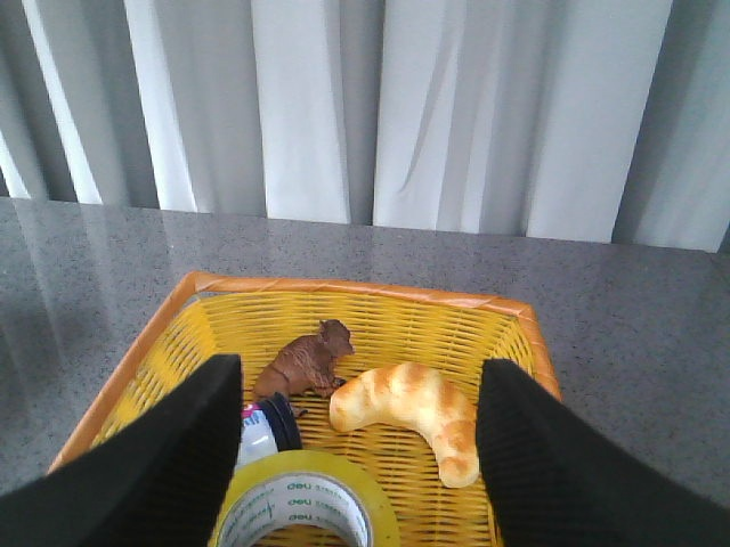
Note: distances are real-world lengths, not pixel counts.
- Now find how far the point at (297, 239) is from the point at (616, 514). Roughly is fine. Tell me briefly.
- Straight line: 23 inches.
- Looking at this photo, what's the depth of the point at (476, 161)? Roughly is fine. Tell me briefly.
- 25 inches, roughly.
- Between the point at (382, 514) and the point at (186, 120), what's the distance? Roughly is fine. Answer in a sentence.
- That's roughly 19 inches.
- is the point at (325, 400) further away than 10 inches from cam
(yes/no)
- yes
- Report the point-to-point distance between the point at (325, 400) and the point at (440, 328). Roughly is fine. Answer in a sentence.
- They're about 4 inches apart.
